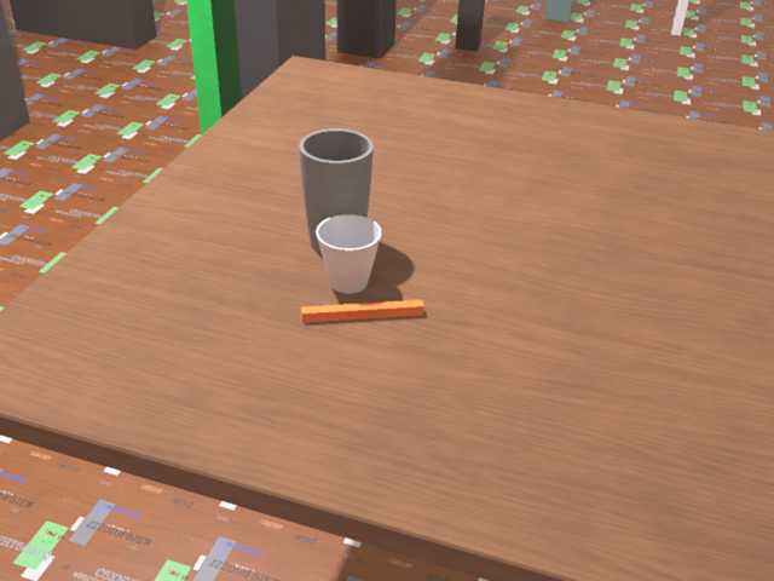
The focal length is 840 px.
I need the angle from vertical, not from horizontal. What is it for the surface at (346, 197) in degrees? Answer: 3
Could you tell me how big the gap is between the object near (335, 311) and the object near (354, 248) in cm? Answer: 3.0
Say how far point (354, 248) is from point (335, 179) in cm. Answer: 8.1
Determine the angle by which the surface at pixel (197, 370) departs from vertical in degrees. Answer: 90
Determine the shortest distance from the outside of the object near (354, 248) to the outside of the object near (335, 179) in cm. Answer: 0.8
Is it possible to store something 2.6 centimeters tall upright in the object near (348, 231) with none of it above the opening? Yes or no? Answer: yes
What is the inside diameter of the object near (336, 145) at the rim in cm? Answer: 6.8
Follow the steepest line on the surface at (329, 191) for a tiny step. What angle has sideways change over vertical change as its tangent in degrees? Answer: 3
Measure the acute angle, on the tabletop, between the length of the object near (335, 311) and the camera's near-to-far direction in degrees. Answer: 81
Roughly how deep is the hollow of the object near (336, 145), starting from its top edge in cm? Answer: 11.5
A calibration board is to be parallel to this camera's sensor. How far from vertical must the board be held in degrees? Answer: 37
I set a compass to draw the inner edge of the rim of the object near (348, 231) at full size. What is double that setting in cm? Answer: 6.2
